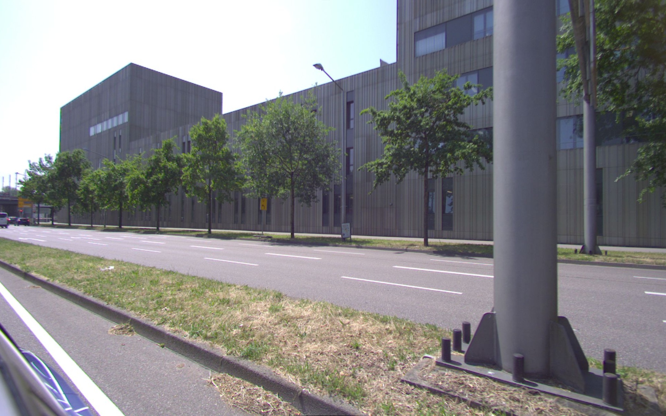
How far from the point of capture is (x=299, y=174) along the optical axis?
27.8 m

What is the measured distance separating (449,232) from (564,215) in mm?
6739

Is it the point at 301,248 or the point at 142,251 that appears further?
the point at 301,248

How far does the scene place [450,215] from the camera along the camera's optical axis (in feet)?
79.3

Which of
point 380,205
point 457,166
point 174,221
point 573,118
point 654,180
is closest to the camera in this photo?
point 654,180

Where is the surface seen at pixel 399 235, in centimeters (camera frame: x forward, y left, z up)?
(2654, -545, -212)

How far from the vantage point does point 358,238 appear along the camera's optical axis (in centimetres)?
2476

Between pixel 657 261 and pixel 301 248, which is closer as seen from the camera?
pixel 657 261

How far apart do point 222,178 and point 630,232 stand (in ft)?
89.4

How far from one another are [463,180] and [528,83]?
2271 centimetres

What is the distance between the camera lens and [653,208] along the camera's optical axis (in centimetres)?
1767

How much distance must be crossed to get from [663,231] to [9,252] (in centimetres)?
2865

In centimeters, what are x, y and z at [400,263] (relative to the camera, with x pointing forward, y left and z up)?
(1167, -245, -186)

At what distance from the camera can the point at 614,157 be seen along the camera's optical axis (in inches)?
735

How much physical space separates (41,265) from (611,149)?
2502 cm

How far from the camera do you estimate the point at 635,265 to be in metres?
11.9

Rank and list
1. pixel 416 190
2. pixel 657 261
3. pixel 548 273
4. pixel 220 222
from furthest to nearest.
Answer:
pixel 220 222, pixel 416 190, pixel 657 261, pixel 548 273

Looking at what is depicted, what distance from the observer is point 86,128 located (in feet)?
236

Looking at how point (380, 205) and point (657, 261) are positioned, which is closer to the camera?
point (657, 261)

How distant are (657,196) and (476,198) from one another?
880 cm

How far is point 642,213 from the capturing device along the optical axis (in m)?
17.9

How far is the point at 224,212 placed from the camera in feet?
133

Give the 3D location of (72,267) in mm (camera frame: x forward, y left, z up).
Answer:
(8352, 6162, -1427)
